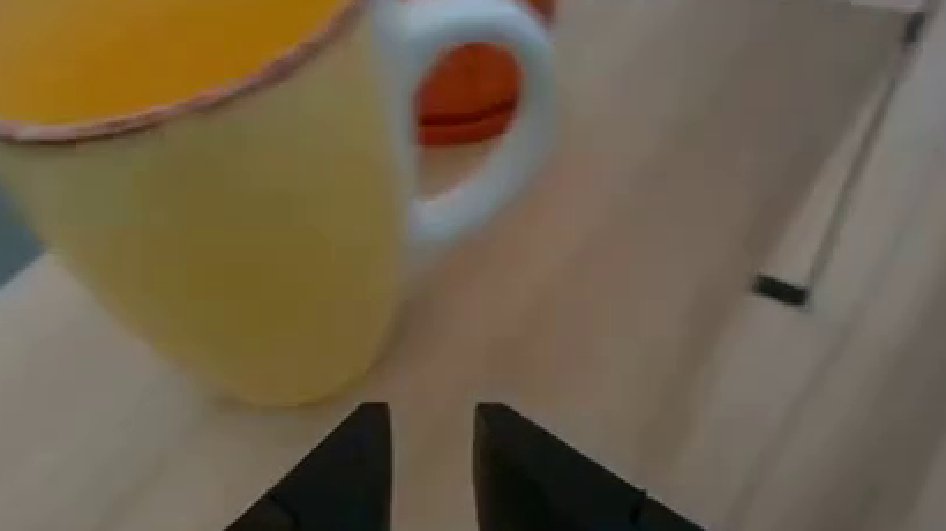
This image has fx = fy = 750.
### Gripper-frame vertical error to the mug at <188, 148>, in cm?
4.1 centimetres up.

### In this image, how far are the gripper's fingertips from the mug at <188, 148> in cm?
5.9 centimetres.

